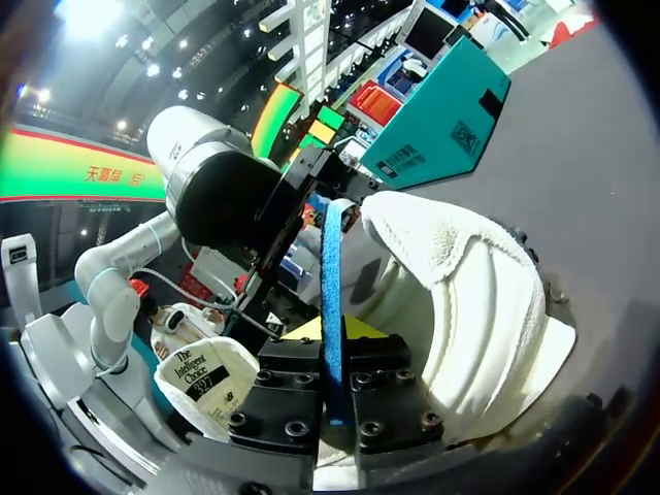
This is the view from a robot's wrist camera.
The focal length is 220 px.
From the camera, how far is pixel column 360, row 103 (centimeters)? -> That's 653.9 centimeters.
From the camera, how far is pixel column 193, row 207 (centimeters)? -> That's 10.7 centimeters.
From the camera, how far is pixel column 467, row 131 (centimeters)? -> That's 25.7 centimeters.
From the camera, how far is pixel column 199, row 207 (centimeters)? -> That's 11.1 centimeters.
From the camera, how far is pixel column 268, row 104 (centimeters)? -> That's 605.2 centimeters.
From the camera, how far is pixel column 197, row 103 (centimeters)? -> That's 441.0 centimeters.
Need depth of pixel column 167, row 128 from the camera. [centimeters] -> It's about 18.0 centimeters away.
